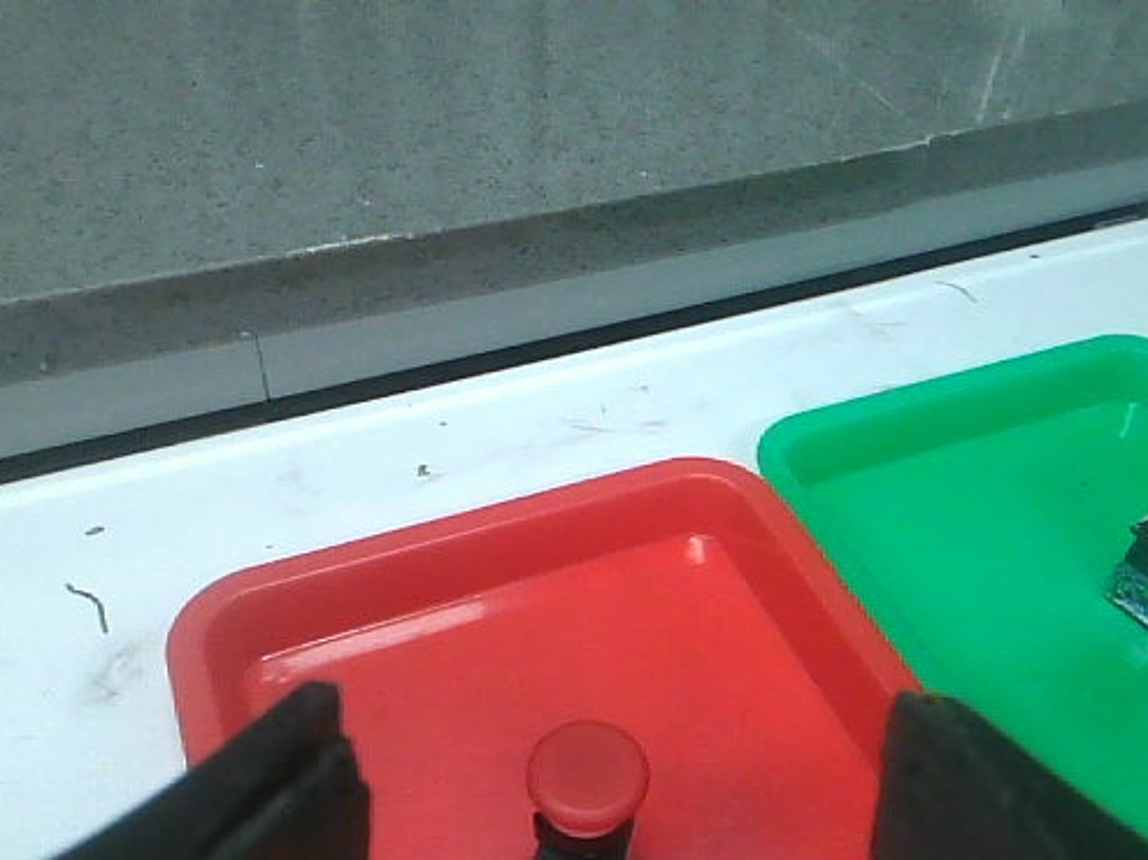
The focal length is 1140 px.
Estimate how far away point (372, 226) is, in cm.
52.6
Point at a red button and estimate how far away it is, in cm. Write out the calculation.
Location: (591, 768)
Edges: (538, 810), (638, 743)
Apparent size = √((638 - 538)² + (810 - 743)²) = 120 px
Physical size ≈ 3.7 cm
Distance from the camera = focal length × physical size / apparent size = 1140 × 3.7 / 120 = 35.1 cm
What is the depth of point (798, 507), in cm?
51.5
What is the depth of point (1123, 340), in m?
0.623
